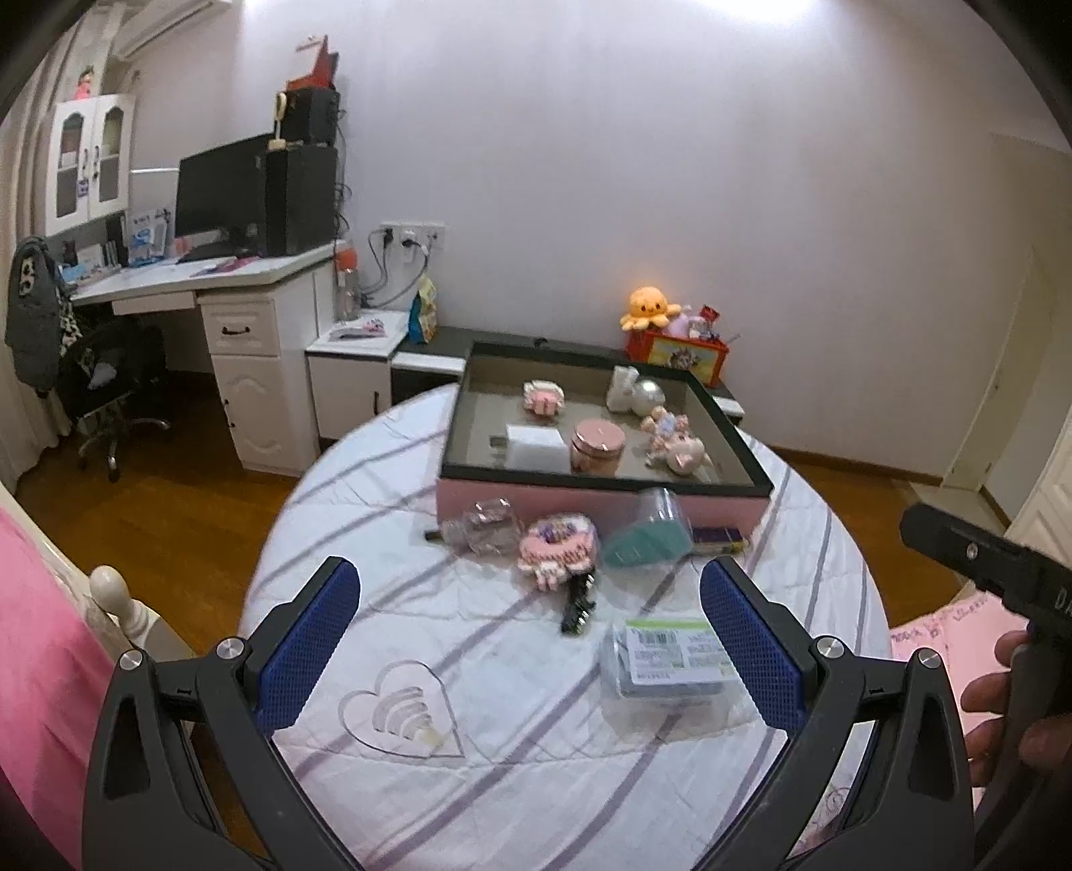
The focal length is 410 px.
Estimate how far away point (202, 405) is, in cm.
153.3
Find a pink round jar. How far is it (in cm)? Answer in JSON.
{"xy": [598, 444], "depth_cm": 32.8}
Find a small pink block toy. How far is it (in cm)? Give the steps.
Position in the image: (545, 397)
Edges: (523, 400), (564, 400)
Size in the image = 564 − 523 = 41 px
Real size ≈ 4.4 cm
Depth = focal length × real size / size in the image = 410 × 4.4 / 41 = 44.0 cm
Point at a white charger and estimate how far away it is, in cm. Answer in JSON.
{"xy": [534, 447], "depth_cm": 31.0}
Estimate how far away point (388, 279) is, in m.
1.389
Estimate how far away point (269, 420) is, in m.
1.145
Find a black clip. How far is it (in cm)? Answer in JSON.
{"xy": [580, 607], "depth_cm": 25.0}
